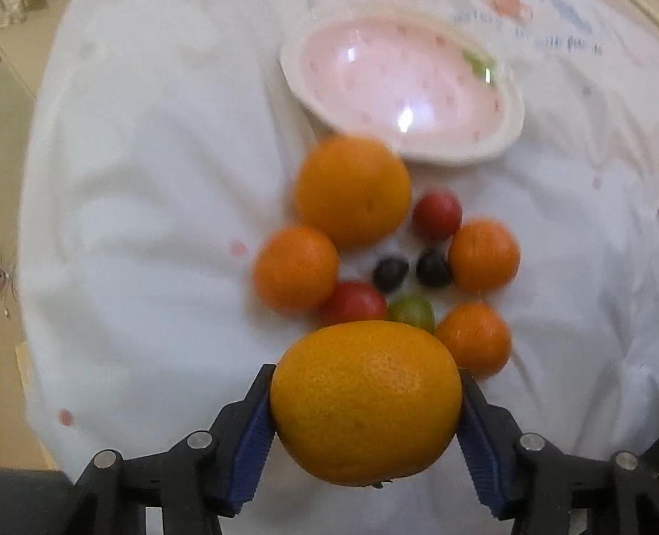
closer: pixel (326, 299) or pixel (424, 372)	pixel (424, 372)
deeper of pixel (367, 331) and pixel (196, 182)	pixel (196, 182)
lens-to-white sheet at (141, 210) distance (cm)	18.3
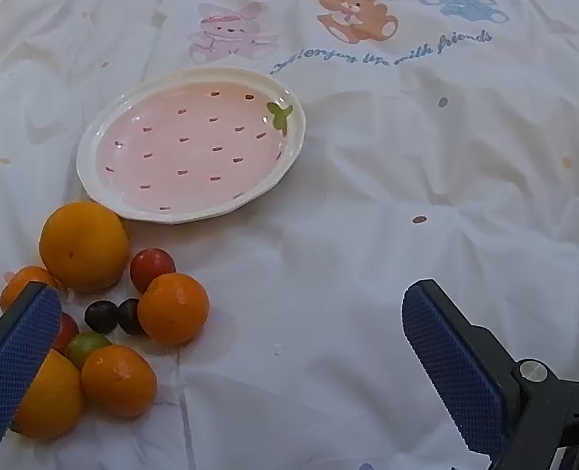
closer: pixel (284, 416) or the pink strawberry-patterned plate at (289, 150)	pixel (284, 416)
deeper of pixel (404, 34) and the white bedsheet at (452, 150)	pixel (404, 34)
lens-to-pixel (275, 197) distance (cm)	31.0
